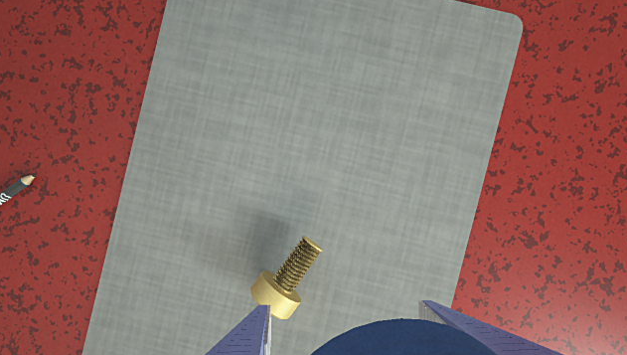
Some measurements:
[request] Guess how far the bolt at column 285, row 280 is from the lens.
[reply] 18.3 cm
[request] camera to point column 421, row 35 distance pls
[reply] 21.8 cm
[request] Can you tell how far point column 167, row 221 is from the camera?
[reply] 20.0 cm
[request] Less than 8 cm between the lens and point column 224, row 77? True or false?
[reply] false
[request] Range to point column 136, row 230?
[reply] 19.9 cm
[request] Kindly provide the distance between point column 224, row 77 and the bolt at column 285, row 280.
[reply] 14.1 cm
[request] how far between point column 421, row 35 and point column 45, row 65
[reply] 25.8 cm
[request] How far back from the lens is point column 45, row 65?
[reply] 20.3 cm
